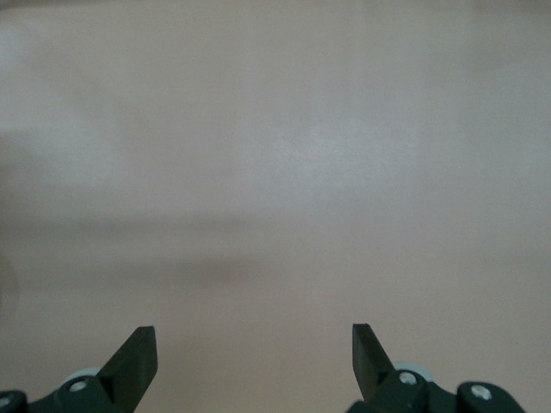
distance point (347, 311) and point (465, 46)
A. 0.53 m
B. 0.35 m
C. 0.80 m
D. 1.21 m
A

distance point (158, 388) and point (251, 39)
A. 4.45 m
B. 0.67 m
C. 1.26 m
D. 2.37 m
B

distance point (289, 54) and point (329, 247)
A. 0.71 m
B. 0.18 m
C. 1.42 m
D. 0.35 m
D

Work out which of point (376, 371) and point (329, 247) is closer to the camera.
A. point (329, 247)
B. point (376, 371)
B

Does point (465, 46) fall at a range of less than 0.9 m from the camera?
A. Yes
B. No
A

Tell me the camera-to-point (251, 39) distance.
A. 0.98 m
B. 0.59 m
B

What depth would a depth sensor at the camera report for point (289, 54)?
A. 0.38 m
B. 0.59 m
B

